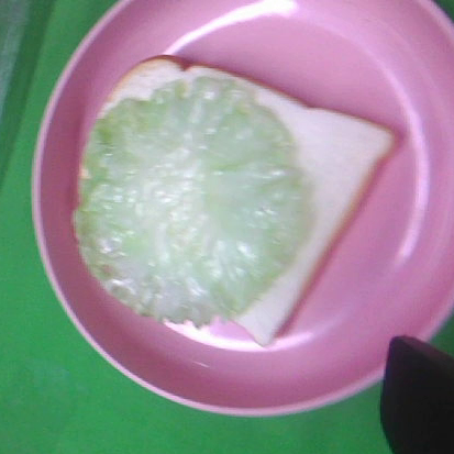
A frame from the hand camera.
The approach depth from the fingertips to the lettuce near x=195, y=214 is about 14 cm.
Horizontally, the lettuce near x=195, y=214 is offset from the gripper to the right.
